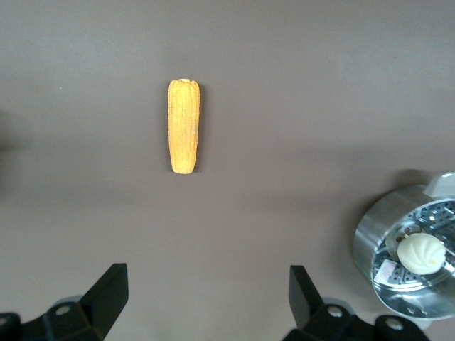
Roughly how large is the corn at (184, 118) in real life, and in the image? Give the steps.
True span ≈ 15.3 cm
Edge pixels: (184, 79), (184, 173)
Apparent span = 173 − 79 = 94 px
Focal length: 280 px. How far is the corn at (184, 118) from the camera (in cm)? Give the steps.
Distance = focal length × true span ÷ apparent span = 280 × 15.3 ÷ 94 = 45.6 cm
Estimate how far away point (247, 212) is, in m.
0.526
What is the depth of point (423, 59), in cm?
45.2
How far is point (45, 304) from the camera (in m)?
0.583
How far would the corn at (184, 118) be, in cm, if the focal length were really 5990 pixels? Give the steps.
Distance = focal length × true span ÷ apparent span = 5990 × 15.3 ÷ 94 = 975.0 cm
